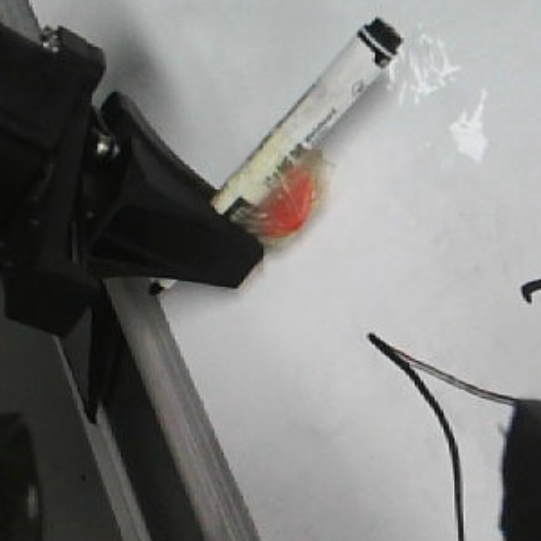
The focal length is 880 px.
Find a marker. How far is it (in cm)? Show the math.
Pixel: (374, 44)
Opposite edges: (224, 216), (392, 27)
Span in pixels = √((392 − 224)² + (216 − 27)²) = 253 px
Real span ≈ 9.1 cm
Depth = focal length × real span ÷ span in pixels = 880 × 9.1 ÷ 253 = 31.7 cm
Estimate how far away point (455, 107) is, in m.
0.317
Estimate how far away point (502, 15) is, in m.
0.314
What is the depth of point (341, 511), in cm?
30.7
